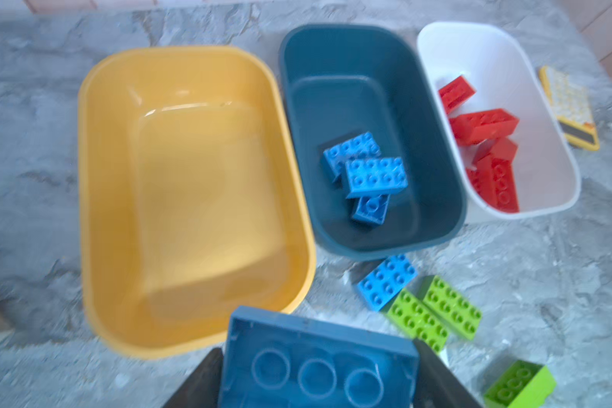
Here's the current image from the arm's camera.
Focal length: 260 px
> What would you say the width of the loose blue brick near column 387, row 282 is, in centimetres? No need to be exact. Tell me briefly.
3 centimeters, roughly.
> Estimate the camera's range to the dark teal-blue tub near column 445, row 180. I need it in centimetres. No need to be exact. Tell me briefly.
Close to 28 centimeters.
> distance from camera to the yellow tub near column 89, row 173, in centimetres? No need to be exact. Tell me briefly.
About 20 centimeters.
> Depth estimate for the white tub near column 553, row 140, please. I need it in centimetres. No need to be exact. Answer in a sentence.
It's about 32 centimeters away.
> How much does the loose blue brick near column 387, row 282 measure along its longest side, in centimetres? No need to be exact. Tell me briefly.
About 6 centimeters, I think.
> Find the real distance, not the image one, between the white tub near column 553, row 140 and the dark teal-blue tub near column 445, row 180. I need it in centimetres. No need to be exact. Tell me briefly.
roughly 17 centimeters
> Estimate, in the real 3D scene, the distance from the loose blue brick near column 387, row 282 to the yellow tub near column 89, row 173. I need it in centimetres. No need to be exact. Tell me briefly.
Just about 27 centimeters.
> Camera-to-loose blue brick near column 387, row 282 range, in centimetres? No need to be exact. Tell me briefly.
27 centimeters, roughly.
